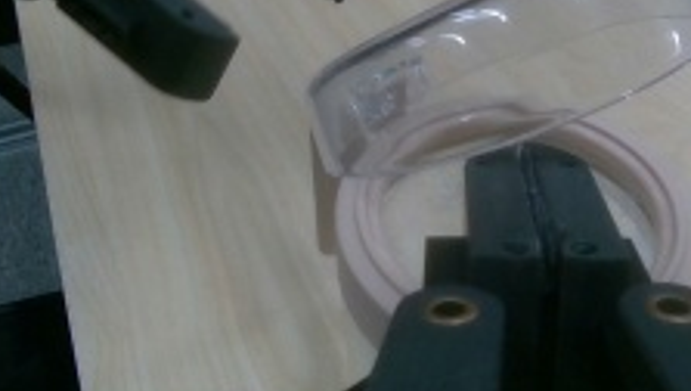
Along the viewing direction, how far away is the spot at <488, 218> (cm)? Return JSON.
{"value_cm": 8.6}

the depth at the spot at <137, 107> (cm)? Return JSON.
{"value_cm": 33.8}

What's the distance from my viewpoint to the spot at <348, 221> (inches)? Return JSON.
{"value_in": 5.7}

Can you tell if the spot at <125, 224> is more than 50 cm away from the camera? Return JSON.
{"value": false}

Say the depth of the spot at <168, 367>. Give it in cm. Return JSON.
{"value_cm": 23.4}

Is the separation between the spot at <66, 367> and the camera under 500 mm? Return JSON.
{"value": true}

